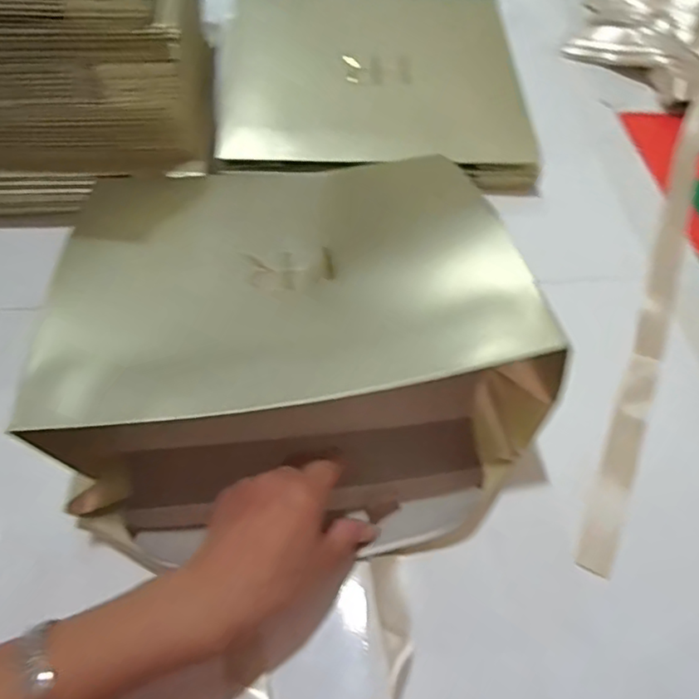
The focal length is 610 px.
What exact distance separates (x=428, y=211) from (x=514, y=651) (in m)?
0.30

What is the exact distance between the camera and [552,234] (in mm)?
569

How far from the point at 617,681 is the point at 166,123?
21.11 inches

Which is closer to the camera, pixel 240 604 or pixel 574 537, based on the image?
pixel 240 604

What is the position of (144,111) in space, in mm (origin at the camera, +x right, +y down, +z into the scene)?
(-173, -201, 527)

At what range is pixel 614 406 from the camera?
0.47m

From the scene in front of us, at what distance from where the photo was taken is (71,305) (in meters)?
0.37

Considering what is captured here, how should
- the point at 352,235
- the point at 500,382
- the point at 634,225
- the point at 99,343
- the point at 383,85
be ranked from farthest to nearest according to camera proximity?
1. the point at 383,85
2. the point at 634,225
3. the point at 352,235
4. the point at 500,382
5. the point at 99,343

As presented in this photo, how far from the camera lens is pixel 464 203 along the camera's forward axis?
0.44m

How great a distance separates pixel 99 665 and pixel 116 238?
0.934 feet

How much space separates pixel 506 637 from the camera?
0.38 meters

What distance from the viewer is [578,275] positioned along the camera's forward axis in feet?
1.79

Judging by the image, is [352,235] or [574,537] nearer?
[574,537]

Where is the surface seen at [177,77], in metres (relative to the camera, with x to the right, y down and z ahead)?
(-0.140, -0.220, 0.506)

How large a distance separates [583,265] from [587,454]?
0.622ft

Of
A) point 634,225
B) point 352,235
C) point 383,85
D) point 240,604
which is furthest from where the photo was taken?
point 383,85

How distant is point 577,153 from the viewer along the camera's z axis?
645mm

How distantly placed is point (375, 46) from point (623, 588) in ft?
1.82

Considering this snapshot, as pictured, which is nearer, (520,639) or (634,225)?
(520,639)

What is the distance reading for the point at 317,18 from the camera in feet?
2.13

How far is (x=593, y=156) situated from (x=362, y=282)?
369 mm

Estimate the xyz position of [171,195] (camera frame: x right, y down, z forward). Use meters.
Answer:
(-0.148, -0.128, 0.515)

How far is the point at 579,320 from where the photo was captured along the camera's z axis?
517mm
